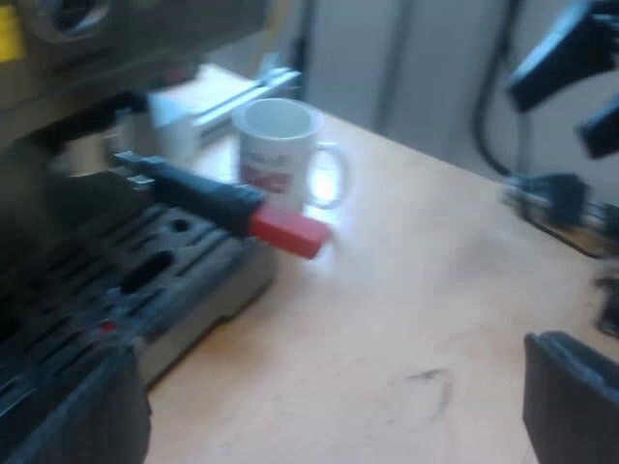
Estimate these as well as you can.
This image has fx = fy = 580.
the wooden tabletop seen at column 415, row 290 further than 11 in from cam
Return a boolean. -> True
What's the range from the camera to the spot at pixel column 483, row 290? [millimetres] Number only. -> 549
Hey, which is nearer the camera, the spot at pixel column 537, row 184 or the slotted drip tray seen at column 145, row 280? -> slotted drip tray seen at column 145, row 280
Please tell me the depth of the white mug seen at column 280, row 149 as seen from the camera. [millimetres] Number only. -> 546
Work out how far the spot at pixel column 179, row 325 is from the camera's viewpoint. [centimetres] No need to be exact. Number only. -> 43
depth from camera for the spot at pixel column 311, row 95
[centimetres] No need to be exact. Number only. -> 158
